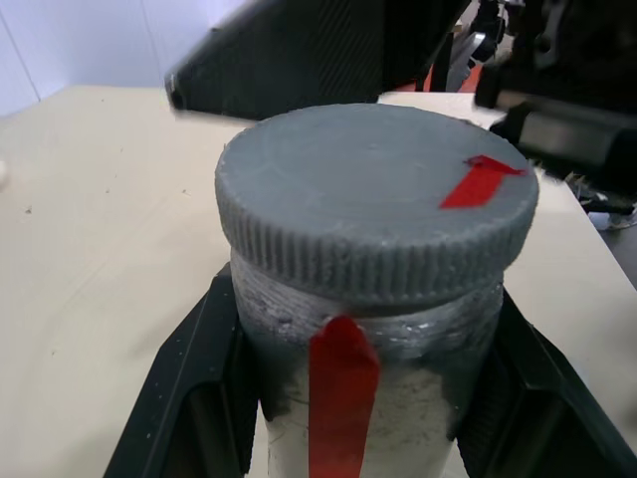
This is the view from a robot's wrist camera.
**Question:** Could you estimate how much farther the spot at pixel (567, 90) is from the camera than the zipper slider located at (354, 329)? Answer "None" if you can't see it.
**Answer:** None

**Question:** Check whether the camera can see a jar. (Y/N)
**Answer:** Y

